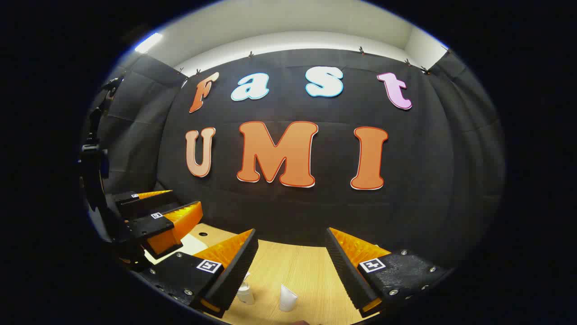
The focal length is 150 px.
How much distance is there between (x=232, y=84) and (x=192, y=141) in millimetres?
437

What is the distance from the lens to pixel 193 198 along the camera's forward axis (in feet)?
2.20

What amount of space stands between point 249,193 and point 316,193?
0.934 feet

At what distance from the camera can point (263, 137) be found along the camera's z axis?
57.6 cm

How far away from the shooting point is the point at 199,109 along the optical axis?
694mm

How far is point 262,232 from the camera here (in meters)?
0.63

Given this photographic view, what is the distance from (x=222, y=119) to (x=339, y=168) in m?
0.61

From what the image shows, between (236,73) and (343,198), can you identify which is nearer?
(343,198)

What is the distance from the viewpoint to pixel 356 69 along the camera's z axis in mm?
489

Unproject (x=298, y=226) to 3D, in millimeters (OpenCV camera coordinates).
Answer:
(39, 303, 586)

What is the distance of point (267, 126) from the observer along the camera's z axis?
58.1cm

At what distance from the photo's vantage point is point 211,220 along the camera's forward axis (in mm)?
679

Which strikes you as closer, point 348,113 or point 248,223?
point 348,113

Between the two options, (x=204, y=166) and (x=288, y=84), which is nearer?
(x=288, y=84)

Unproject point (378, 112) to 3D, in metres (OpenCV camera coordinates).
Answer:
(0.383, -0.261, 0.491)

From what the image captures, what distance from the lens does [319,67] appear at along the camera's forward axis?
1.758 feet

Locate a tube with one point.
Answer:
(287,298)

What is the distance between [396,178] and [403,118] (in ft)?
1.02
